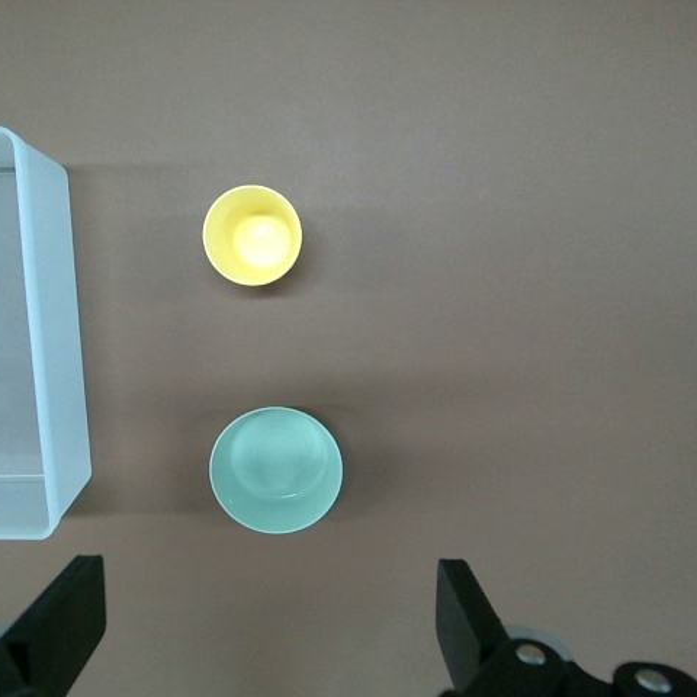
### Guess how far the mint-green bowl at (278, 463) is from the lens. Measure in cm. Leave out the unit.
55.3

